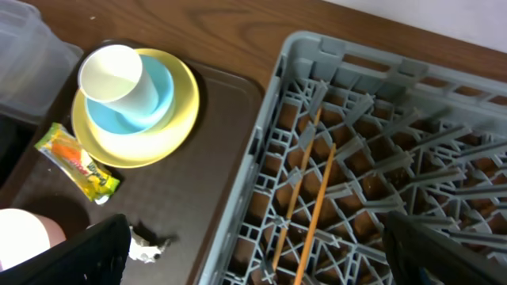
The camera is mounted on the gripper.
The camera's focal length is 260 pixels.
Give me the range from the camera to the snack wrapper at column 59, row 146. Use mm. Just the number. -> 370
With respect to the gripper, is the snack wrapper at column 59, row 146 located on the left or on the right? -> left
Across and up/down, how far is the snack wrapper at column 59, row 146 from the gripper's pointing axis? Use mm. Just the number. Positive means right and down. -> [-281, 88]
